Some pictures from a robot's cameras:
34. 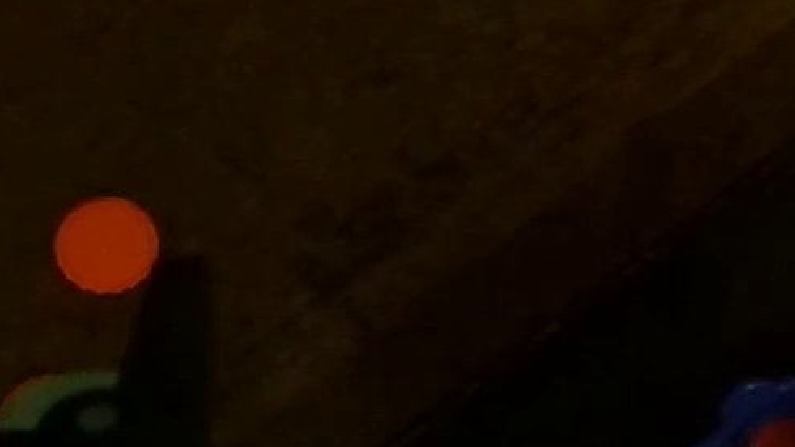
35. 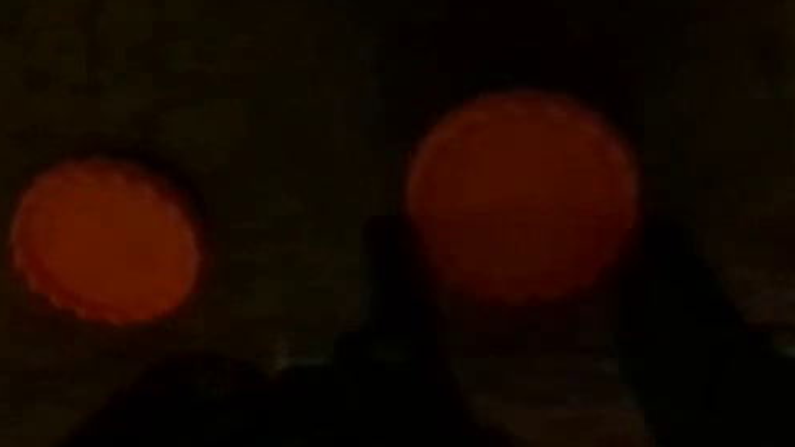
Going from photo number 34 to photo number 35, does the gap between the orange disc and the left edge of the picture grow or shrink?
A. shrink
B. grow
B.

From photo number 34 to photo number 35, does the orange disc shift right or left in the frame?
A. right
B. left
A.

